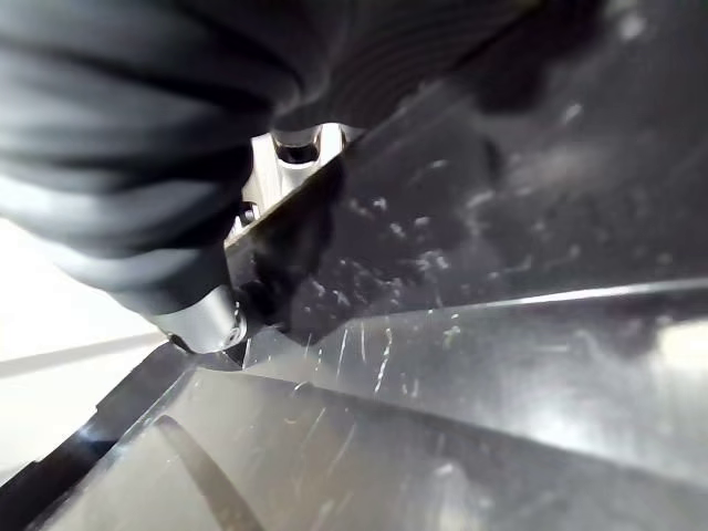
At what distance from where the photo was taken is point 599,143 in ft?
0.276

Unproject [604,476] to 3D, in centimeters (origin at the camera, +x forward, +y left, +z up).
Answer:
(7.3, -5.6, -4.0)

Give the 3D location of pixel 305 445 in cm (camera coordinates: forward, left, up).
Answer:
(13.1, 1.2, -6.1)

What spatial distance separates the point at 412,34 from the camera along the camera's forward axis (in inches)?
2.91

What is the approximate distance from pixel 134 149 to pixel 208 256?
3.5 cm

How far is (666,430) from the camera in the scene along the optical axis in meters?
0.069

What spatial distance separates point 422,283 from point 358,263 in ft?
0.079

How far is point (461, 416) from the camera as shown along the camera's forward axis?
102 mm

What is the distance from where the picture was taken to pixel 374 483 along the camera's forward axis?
0.340ft

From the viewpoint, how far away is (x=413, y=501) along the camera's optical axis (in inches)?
3.68

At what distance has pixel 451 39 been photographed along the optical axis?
0.247 ft

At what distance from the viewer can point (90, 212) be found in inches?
2.83

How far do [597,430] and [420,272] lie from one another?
6.6 centimetres

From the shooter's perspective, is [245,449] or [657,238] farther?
[245,449]

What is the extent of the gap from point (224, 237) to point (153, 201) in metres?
0.022

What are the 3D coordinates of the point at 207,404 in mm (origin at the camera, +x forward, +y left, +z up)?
(182, 67, -64)

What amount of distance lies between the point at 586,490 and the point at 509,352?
3.9 cm

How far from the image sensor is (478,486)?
87mm

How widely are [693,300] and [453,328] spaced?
6.1cm

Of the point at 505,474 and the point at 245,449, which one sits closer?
the point at 505,474
